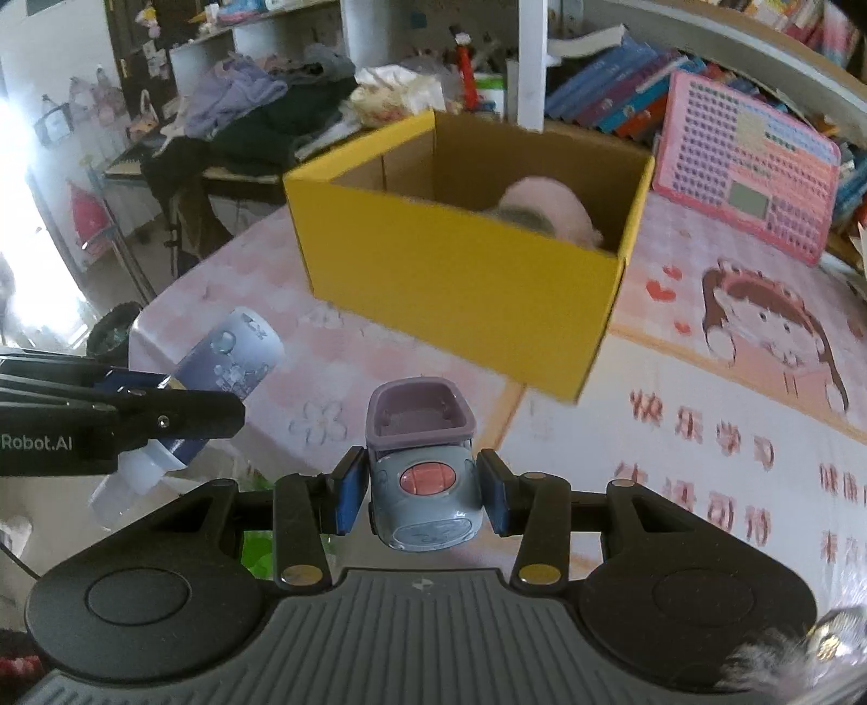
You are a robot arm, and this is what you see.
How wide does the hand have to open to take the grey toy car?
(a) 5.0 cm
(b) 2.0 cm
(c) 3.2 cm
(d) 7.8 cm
c

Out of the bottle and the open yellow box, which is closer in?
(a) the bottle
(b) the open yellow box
a

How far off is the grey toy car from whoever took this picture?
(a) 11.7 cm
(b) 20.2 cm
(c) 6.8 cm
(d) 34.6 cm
a

